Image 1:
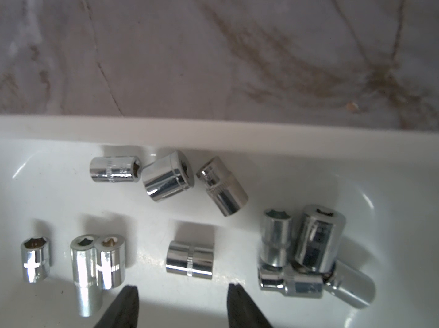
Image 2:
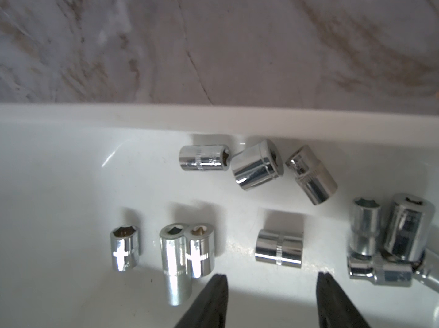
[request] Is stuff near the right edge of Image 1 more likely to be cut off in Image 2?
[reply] Yes
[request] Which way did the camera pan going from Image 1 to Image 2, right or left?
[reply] Left
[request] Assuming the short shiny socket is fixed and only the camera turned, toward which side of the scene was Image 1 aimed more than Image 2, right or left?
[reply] Right
